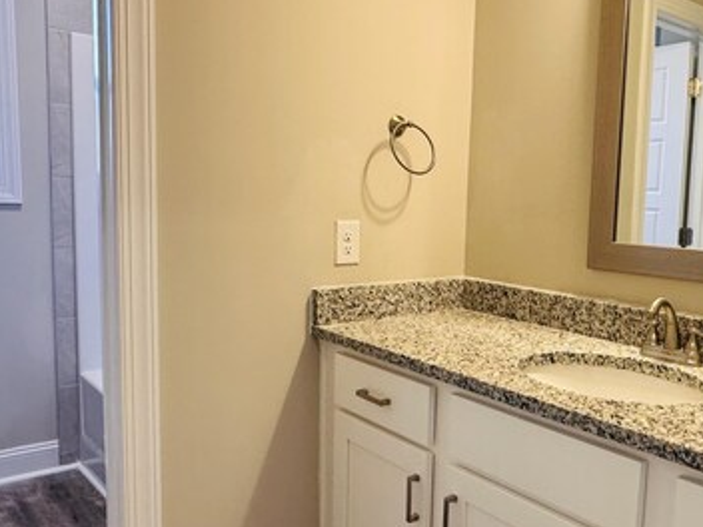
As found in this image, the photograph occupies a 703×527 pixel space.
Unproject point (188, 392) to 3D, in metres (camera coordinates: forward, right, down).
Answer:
(1.62, -0.38, 0.31)

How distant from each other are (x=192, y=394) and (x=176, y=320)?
0.62ft

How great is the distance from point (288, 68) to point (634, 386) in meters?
1.13

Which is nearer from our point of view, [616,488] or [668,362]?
[616,488]

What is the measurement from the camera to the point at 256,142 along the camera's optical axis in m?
1.64

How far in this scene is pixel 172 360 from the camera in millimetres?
1586

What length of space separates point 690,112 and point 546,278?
0.58 meters

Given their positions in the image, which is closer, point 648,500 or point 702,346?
point 648,500

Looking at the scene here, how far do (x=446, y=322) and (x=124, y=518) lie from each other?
0.91 metres

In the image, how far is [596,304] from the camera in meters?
1.61

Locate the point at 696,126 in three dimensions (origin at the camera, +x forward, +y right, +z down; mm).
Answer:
(1415, 795, -317)

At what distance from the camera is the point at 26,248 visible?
2880mm

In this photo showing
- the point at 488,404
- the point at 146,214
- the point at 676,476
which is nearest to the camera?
the point at 676,476

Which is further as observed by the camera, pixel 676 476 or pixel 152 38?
pixel 152 38

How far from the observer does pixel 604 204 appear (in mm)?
1592

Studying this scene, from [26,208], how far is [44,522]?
1223mm

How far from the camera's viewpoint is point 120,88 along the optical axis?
1450mm

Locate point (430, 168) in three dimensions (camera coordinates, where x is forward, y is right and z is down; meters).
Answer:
(1.94, 0.24, -0.28)

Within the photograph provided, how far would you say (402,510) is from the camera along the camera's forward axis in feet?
4.93

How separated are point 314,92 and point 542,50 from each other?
2.10 feet

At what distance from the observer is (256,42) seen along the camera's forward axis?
1.62 m

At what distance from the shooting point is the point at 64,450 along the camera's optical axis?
301cm

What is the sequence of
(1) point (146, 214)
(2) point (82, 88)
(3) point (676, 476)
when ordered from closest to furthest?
1. (3) point (676, 476)
2. (1) point (146, 214)
3. (2) point (82, 88)
